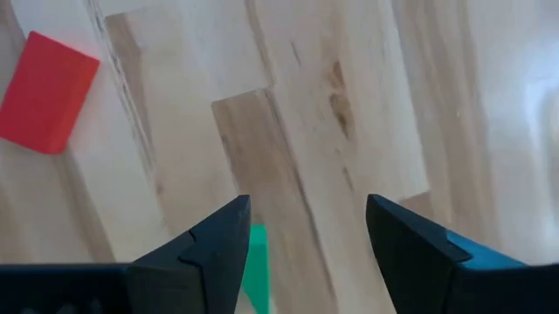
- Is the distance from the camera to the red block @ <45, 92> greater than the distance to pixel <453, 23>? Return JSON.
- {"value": false}
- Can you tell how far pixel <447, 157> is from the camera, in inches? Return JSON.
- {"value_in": 8.2}
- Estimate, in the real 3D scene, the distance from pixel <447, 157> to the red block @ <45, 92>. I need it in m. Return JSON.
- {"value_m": 0.258}
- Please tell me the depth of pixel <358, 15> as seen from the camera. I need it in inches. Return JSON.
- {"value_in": 7.3}
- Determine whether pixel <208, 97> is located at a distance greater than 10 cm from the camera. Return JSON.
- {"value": true}
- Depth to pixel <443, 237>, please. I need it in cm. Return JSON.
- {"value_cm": 7.1}
